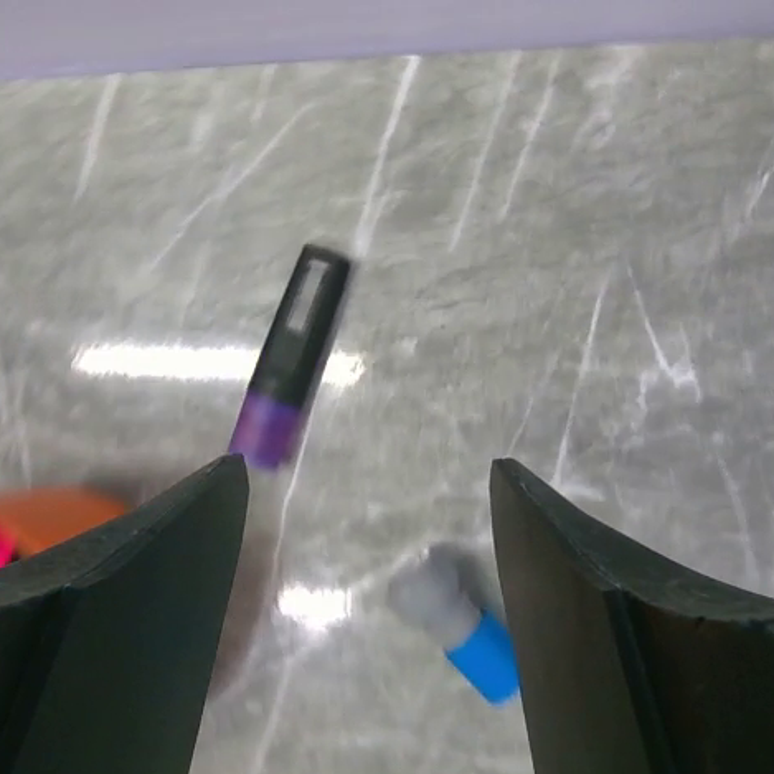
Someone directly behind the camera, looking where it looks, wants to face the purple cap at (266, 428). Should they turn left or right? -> left
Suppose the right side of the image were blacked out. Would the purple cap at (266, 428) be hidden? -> no
